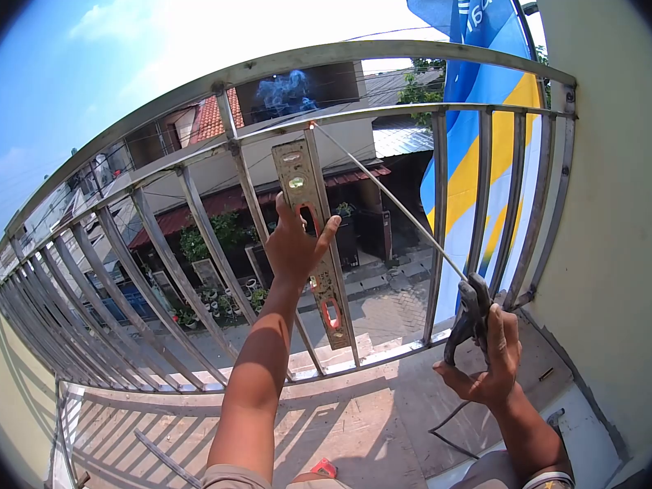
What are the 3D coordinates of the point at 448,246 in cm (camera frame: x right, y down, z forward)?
(64.7, 1.1, 121.9)

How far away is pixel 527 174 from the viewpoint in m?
0.752

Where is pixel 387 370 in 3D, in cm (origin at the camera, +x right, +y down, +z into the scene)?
(22.8, 47.0, 83.7)

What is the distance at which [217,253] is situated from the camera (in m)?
0.463

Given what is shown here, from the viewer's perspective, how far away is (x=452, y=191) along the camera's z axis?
112.3cm

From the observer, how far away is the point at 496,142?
2.456 ft

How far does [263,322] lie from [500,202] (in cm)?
100.1

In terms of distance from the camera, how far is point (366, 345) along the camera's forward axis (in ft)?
3.044

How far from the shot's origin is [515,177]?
481mm

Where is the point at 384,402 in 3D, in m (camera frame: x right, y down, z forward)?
(0.200, 0.547, 0.729)

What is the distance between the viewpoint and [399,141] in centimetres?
641.0

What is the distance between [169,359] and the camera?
0.637 metres

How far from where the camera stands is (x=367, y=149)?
6037mm
